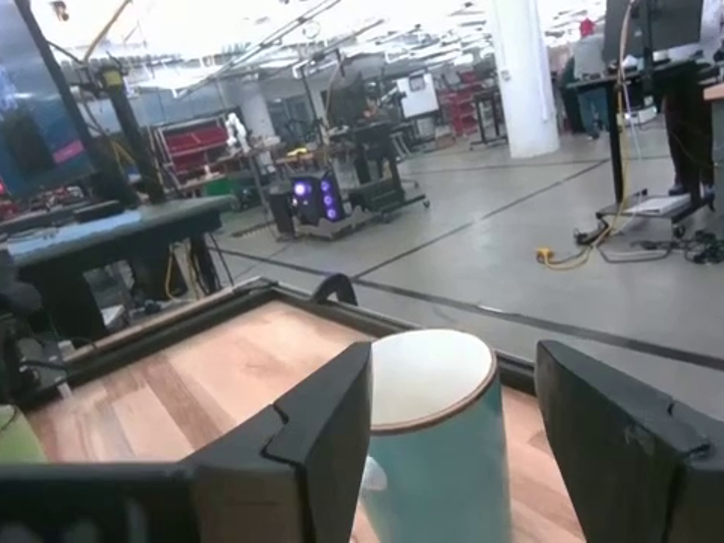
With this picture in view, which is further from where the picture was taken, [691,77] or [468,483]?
[691,77]

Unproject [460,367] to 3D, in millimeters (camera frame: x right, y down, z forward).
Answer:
(51, 49, 246)

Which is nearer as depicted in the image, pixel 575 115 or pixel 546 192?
pixel 546 192

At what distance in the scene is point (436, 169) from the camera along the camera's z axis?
5.99 metres

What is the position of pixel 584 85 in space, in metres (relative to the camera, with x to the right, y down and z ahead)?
(1.360, -1.139, 2.865)

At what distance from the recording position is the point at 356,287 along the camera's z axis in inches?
130.91

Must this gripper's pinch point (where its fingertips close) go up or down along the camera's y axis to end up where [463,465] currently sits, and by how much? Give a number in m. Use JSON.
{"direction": "down", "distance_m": 0.072}

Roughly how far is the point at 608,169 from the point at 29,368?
4.84m

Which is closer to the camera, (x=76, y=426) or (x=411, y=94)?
(x=76, y=426)

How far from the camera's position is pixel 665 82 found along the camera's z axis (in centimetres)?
252.9

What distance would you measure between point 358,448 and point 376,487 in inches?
6.18

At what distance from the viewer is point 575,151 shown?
215.53 inches

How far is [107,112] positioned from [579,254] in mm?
2511

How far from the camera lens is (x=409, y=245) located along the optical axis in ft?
12.93

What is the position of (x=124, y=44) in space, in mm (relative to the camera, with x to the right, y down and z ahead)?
(-2207, -2126, 4782)

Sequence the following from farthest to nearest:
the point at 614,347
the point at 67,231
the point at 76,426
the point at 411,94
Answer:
the point at 411,94, the point at 614,347, the point at 67,231, the point at 76,426

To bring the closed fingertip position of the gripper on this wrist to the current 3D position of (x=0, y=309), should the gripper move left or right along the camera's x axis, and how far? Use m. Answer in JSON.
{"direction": "left", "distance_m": 0.328}

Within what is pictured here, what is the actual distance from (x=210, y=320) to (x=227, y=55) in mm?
4999

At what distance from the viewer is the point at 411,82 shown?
547.4 cm

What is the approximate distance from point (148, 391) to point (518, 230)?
3324mm

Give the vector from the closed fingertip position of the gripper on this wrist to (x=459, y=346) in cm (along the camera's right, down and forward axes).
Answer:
(3.3, 2.2, 15.7)

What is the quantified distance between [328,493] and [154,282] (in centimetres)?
372.8

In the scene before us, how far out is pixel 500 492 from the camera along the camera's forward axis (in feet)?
0.82

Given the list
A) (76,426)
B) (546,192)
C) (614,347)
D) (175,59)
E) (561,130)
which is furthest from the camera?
(561,130)

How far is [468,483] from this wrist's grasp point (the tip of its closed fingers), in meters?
0.15

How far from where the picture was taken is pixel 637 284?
233.2 centimetres

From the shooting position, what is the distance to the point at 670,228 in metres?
2.87
